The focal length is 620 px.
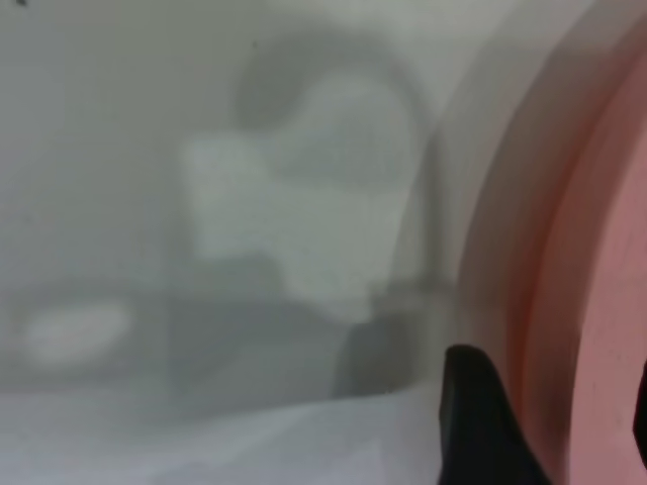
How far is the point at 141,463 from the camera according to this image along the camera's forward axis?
0.110 meters

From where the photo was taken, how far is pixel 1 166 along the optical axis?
9.3 centimetres

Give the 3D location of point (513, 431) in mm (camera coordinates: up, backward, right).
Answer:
(-27, -93, 27)

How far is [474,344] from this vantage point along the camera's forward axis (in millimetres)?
140

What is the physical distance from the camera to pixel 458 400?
0.103m

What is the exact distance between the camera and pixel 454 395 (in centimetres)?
10.6

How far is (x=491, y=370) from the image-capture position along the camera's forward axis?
11.2 cm

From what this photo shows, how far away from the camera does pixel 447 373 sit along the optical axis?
118mm

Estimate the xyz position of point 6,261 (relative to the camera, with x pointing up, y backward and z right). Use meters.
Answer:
(-0.002, -0.096, -0.049)

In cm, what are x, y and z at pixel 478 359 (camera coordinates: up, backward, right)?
(-2.1, -11.7, 2.8)

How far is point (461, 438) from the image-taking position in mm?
92

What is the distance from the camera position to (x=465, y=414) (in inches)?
3.85
